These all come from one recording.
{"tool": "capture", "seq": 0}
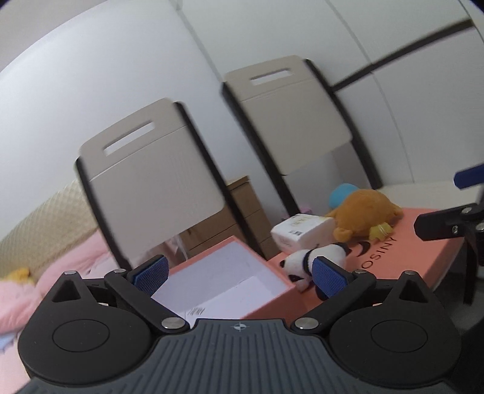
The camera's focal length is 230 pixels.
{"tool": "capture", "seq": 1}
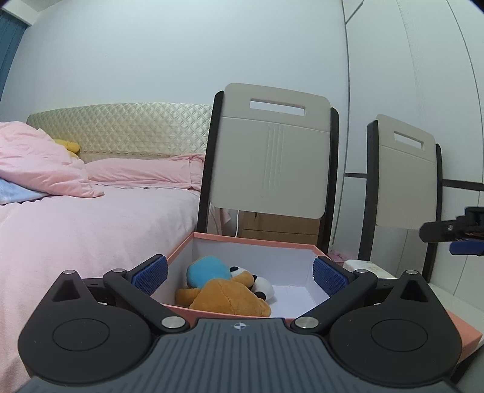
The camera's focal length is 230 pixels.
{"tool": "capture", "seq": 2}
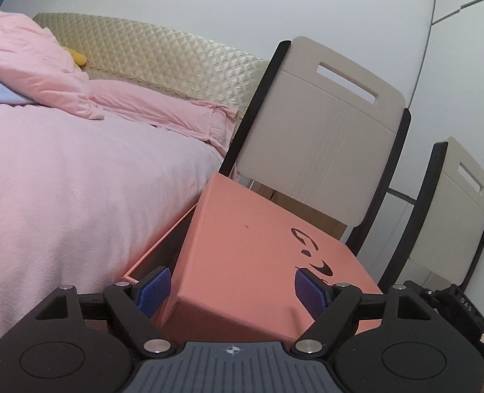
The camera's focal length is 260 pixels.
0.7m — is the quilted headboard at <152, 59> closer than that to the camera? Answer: no
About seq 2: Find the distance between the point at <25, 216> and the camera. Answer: Roughly 0.105m from the viewpoint.
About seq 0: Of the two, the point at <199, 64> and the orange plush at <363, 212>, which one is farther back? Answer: The point at <199, 64> is further away.
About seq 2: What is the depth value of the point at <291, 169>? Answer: Approximately 0.500m.
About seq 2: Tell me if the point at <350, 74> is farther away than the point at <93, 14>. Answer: no
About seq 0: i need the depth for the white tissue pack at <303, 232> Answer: Looks like 0.391m.
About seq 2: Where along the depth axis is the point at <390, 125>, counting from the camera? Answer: Estimated at 0.488m.
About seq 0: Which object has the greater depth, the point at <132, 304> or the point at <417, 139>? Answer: My answer is the point at <417, 139>.
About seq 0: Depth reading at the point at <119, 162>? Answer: It's roughly 0.513m from the lens.
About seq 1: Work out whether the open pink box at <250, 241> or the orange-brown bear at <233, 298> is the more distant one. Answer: It's the open pink box.
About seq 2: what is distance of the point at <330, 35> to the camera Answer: Somewhere near 1.208m.
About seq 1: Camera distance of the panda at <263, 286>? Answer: About 0.446m.
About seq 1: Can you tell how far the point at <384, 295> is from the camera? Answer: Around 0.080m.
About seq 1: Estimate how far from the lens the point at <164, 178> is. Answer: It's 0.949m away.
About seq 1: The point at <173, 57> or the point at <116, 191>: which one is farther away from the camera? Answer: I'd go with the point at <173, 57>.
